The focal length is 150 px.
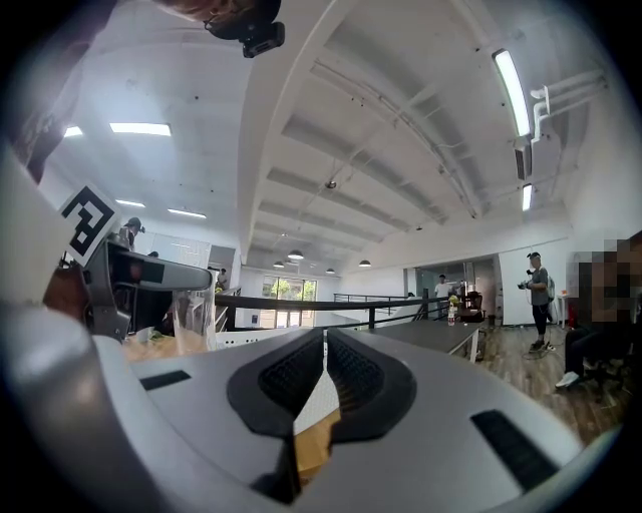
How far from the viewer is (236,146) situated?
243.9 centimetres

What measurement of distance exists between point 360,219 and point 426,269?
3548 mm

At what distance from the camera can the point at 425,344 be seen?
0.904 m

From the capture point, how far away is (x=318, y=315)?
8.380m

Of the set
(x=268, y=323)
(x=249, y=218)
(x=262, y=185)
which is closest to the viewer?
(x=249, y=218)

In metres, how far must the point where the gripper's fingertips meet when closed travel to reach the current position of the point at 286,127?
3.023

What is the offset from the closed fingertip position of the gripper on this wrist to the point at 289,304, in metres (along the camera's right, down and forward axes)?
(-0.299, 0.375, 1.132)

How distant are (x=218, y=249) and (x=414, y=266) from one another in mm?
7558

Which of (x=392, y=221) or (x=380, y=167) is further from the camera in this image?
(x=392, y=221)

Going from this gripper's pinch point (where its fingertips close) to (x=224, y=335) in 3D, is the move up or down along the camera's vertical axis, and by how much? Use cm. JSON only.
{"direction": "down", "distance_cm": 16.5}

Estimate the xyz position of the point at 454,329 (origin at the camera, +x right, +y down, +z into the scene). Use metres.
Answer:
(1.318, 0.765, 1.163)

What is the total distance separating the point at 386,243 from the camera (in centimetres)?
682.9

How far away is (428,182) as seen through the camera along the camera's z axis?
3.069m

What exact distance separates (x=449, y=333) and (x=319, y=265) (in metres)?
6.930

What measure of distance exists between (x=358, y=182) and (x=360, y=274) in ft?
17.497

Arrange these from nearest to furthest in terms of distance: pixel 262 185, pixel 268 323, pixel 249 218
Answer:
pixel 249 218 → pixel 262 185 → pixel 268 323

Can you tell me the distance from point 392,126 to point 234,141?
288.2 centimetres

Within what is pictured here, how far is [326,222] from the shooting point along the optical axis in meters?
5.728

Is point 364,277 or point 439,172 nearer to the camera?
point 439,172

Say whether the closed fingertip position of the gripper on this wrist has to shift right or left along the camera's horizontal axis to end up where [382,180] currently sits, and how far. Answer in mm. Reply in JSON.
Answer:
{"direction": "right", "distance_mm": 1321}

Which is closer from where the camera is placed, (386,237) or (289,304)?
(289,304)

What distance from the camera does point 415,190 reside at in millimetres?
3495

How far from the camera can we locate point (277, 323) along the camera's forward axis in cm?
696.4

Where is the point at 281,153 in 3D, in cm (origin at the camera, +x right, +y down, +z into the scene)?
(-92.1, -211.4, 277.9)

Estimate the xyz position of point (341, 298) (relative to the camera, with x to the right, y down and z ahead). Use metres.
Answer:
(0.898, 2.419, 8.082)

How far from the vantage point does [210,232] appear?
464.6 cm

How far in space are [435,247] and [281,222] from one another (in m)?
6.009
